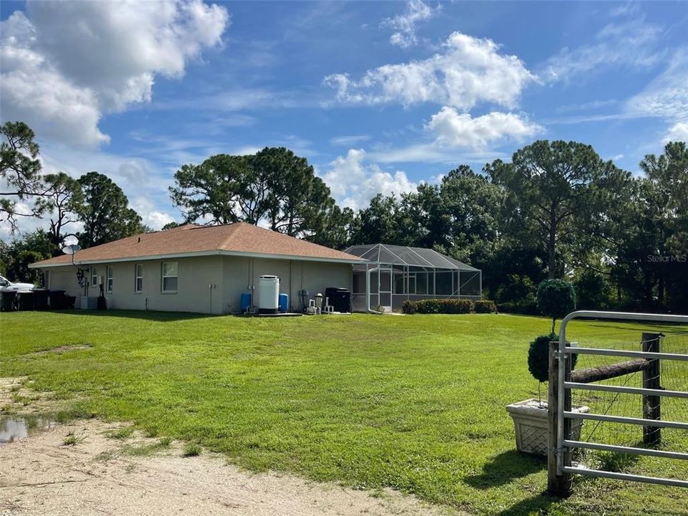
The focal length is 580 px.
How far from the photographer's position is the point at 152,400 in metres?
8.44

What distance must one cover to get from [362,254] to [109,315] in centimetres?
1429

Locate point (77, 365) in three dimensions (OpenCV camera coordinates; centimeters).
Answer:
(-530, 213, 1155)

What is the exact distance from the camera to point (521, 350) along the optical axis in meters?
14.8

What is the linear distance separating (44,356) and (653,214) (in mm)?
40214

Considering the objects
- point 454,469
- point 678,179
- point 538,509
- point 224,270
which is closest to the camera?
point 538,509

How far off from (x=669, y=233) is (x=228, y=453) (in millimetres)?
41486

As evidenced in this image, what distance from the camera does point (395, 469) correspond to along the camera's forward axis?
5297 millimetres

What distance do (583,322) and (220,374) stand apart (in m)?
21.6

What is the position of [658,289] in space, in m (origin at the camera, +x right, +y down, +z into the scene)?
(23.13, 2.35, 42.72)

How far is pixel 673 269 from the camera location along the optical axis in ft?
131

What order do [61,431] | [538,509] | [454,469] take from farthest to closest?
1. [61,431]
2. [454,469]
3. [538,509]

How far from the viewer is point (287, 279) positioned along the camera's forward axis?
2484 centimetres

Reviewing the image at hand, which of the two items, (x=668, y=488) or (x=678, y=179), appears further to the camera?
(x=678, y=179)

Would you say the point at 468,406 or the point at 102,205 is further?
the point at 102,205

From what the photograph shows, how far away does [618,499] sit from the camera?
4.65 metres

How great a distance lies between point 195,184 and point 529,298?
1185 inches

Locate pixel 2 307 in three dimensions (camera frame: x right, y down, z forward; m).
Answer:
(-16.72, 2.44, 28.42)

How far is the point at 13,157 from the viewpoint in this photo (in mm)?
40062

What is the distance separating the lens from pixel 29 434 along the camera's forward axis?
698cm

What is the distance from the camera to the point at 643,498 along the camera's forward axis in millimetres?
4660

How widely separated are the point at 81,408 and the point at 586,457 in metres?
6.60

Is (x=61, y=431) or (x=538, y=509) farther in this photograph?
(x=61, y=431)
